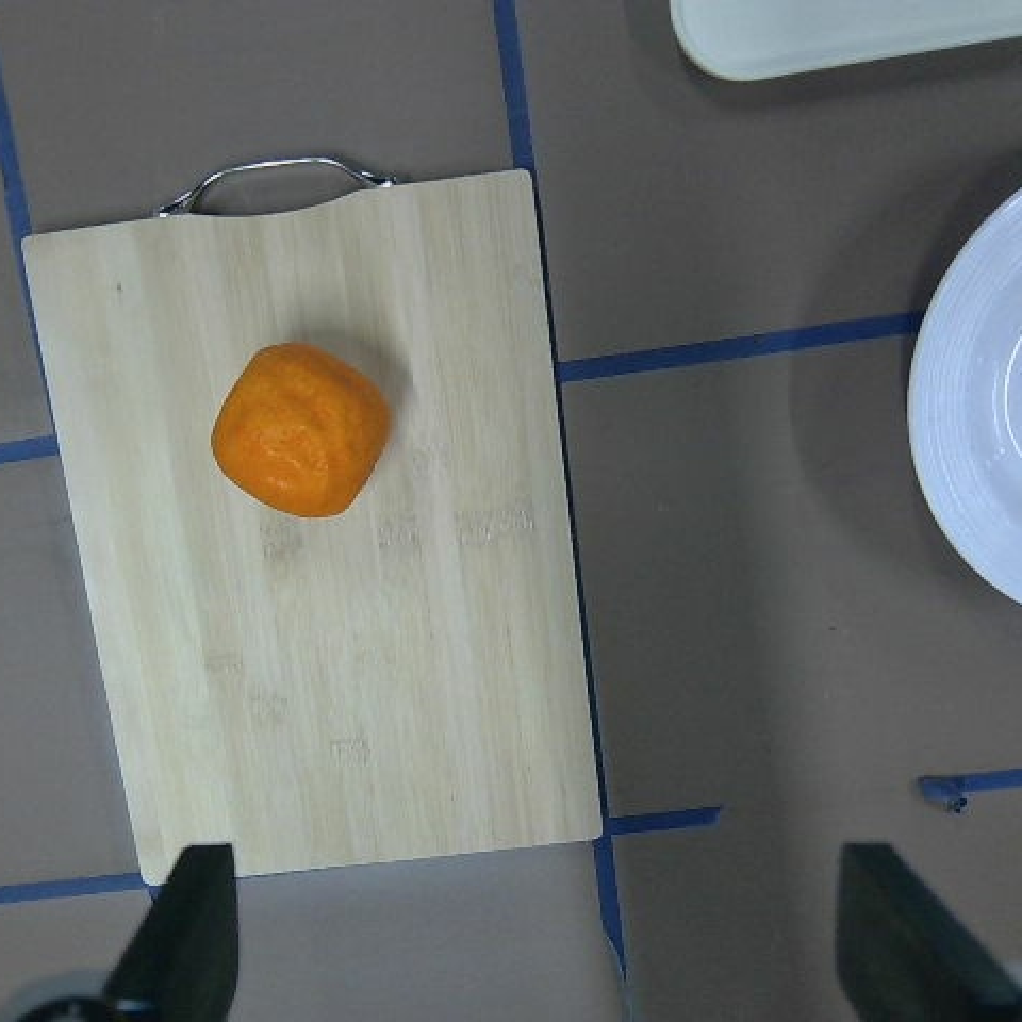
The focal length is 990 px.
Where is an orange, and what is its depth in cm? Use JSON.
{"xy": [303, 424], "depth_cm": 40.3}
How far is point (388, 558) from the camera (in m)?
0.480
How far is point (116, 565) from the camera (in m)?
0.486
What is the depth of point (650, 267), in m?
0.467
